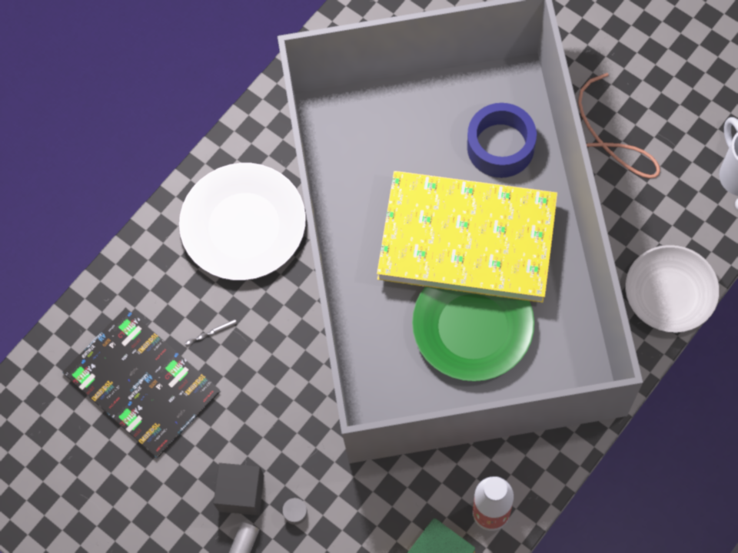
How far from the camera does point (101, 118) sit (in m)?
3.34

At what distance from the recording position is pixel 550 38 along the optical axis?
2.16 m

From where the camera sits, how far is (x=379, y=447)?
6.676ft

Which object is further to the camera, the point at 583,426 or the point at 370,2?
the point at 370,2

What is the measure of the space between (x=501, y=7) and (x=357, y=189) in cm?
34.4

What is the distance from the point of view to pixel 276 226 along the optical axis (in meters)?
2.22

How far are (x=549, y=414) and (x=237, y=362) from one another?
461mm

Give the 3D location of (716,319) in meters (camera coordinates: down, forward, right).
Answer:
(0.090, 3.118, 0.731)

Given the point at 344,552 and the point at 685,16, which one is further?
the point at 685,16

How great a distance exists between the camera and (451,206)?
7.117 feet

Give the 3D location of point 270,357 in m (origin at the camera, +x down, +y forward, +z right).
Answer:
(0.118, 2.152, -0.144)

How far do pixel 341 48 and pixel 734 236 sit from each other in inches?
25.33

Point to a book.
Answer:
(467,236)

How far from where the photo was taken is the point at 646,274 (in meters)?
2.16

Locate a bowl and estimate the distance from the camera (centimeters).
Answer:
(672, 288), 215.9 centimeters

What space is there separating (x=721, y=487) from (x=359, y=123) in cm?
121.9

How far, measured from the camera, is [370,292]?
7.145 ft

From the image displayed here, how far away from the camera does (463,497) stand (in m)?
2.07
